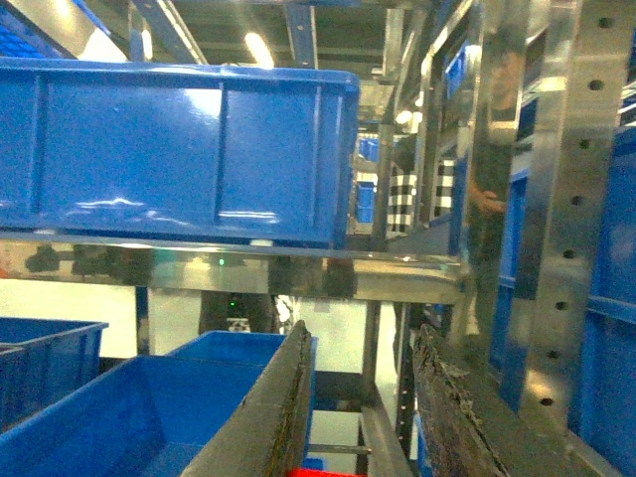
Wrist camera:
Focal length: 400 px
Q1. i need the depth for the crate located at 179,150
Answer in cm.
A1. 40.1 cm

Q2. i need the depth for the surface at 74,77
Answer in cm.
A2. 40.9 cm

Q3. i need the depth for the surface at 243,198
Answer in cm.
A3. 40.0 cm

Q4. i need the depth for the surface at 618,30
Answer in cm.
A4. 33.5 cm

